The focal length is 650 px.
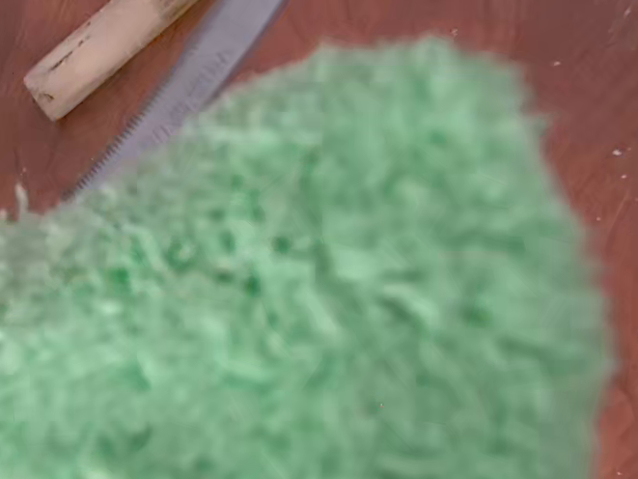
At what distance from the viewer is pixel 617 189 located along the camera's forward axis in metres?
0.329

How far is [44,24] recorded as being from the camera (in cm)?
29.4

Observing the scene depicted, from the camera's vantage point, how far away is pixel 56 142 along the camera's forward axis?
0.953 feet

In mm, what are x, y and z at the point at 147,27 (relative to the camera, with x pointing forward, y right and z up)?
(288, -77, 87)

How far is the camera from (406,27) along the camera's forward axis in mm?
318

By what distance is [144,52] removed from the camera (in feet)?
0.984

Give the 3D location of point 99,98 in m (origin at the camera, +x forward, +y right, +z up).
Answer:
(0.295, -0.102, 0.062)

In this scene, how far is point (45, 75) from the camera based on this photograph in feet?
0.902

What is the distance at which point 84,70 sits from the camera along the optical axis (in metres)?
0.281

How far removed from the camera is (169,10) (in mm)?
290

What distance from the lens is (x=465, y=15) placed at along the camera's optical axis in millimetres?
322
